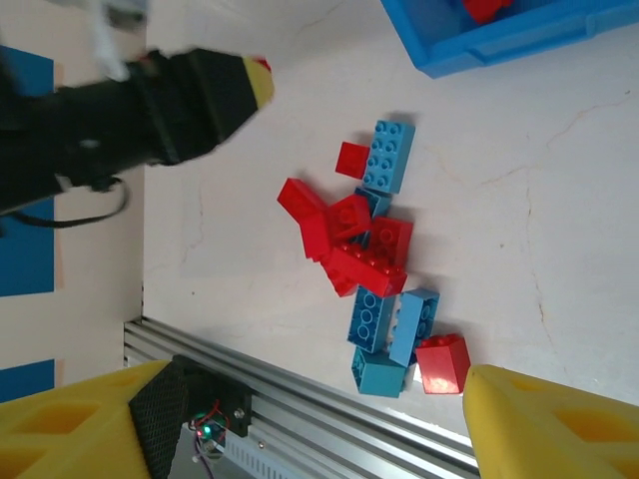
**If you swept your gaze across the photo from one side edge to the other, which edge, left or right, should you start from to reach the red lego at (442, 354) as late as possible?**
left

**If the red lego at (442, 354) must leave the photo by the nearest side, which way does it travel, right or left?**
right

